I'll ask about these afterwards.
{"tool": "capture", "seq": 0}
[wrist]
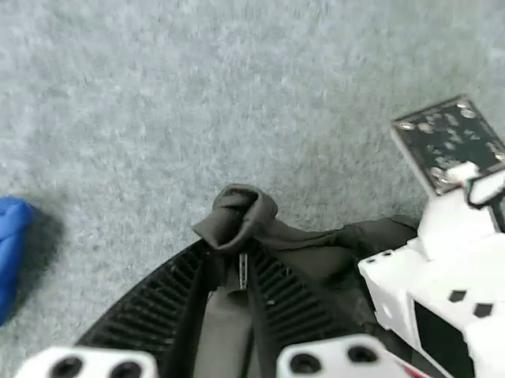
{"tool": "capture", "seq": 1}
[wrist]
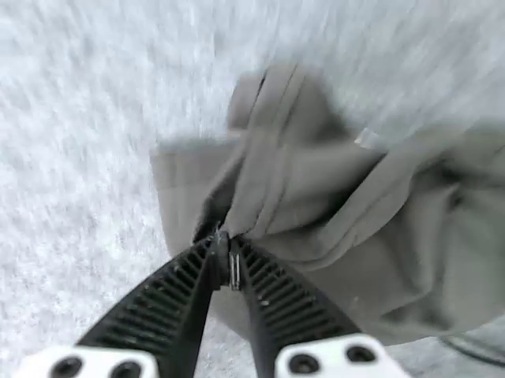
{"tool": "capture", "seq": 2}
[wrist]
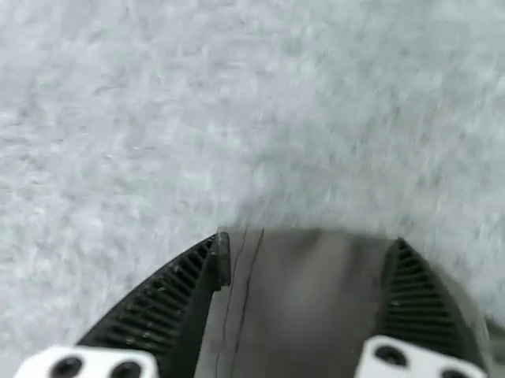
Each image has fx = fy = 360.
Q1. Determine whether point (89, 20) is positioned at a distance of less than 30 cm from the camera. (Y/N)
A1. Y

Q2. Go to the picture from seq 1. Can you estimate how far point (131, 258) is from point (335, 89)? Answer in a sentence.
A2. A string stretched from point (335, 89) to point (131, 258) would measure 16.4 cm.

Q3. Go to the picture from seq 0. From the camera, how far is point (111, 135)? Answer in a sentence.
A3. The distance between the lens and point (111, 135) is 26.4 cm.

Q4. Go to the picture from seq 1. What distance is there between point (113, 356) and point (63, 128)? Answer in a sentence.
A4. The estimated distance from point (63, 128) to point (113, 356) is 16.6 cm.

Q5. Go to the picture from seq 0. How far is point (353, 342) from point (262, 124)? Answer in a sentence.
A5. The vector from point (353, 342) to point (262, 124) has a length of 21.0 cm.

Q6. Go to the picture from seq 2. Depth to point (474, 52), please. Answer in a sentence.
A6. In camera coordinates, point (474, 52) has a depth of 16.5 cm.

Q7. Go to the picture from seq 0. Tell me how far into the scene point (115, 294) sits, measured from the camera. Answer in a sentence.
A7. The distance between the lens and point (115, 294) is 25.5 cm.

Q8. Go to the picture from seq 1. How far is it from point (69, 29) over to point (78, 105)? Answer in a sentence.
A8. In the real scene, point (69, 29) and point (78, 105) are separated by 4.0 cm, point to point.

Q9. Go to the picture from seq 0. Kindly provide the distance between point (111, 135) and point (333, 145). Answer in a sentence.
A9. The straight-line distance between point (111, 135) and point (333, 145) is 16.5 cm.

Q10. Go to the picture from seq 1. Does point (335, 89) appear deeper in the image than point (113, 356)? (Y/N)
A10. Y

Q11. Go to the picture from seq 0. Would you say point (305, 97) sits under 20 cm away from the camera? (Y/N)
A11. N

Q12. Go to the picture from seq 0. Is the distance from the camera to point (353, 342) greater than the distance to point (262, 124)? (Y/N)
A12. N

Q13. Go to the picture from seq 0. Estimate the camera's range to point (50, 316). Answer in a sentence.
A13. From where the picture was taken, point (50, 316) is about 25.3 cm away.

